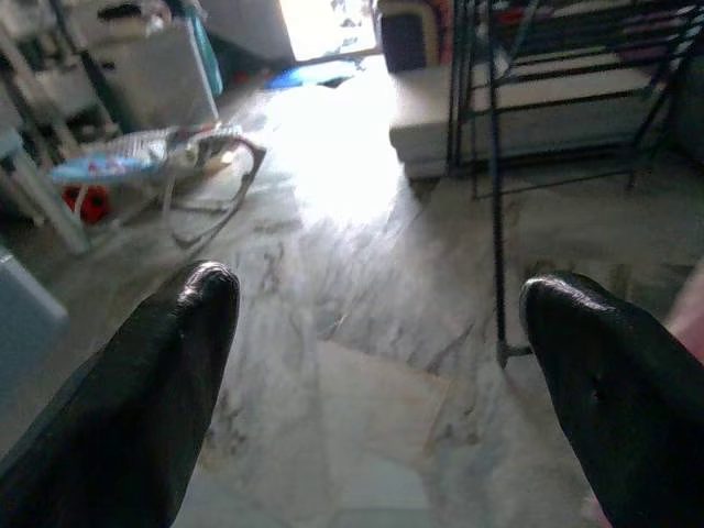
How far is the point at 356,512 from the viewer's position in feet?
2.424

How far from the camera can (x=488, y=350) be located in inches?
36.38

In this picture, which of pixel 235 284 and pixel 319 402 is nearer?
pixel 235 284

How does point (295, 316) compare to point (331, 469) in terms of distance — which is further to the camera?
point (295, 316)

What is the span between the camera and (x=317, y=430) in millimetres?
856

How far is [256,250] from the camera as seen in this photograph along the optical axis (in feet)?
4.372

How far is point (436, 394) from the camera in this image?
34.27 inches

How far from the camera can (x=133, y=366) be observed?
60 mm

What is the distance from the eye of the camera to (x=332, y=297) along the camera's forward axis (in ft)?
3.684

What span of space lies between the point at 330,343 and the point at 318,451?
24.9 cm

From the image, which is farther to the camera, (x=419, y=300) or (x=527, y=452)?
(x=419, y=300)

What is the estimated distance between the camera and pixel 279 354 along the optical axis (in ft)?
3.316

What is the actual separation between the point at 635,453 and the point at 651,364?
14 mm

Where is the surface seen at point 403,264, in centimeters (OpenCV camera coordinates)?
(12.5, 0.4, 117.3)

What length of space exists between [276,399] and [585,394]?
0.908m

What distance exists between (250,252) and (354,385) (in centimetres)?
59.5

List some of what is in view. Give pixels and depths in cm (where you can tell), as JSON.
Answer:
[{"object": "baby bouncer", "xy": [165, 165], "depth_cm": 132.1}, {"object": "low white platform", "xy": [439, 103]}]

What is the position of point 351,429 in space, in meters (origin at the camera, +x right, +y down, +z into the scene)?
(-0.008, 0.318, 0.846)
